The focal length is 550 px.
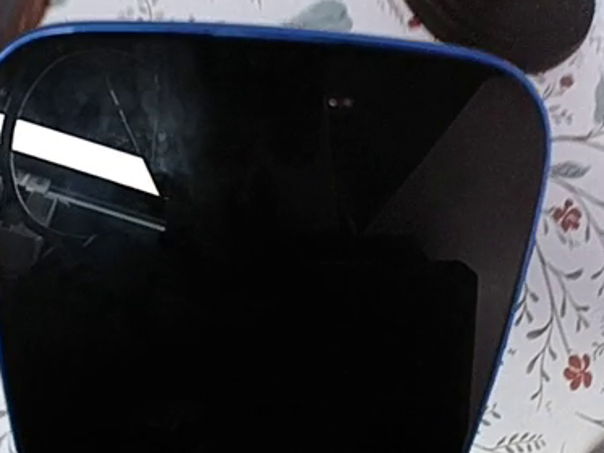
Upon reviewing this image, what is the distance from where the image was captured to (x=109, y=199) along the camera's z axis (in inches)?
2.38

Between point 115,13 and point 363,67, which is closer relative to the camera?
point 363,67

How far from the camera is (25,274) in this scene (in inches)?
2.42

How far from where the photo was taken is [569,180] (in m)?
0.25

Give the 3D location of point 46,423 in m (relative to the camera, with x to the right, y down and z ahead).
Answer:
(-0.034, 0.027, 0.066)

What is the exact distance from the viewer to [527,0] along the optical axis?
9.63 inches

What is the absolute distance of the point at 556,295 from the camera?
0.25 metres

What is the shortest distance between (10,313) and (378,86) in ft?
0.17

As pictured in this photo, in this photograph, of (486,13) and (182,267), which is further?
(486,13)

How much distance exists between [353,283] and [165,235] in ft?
0.08

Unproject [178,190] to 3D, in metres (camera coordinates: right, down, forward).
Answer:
(-0.014, -0.004, 0.061)

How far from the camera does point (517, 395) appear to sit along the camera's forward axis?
23.9 centimetres

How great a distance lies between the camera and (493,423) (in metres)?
0.24

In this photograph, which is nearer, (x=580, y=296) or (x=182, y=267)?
(x=182, y=267)

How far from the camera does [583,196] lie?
252 mm

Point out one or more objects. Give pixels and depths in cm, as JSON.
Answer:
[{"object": "blue phone", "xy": [256, 347], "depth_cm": 6.7}]
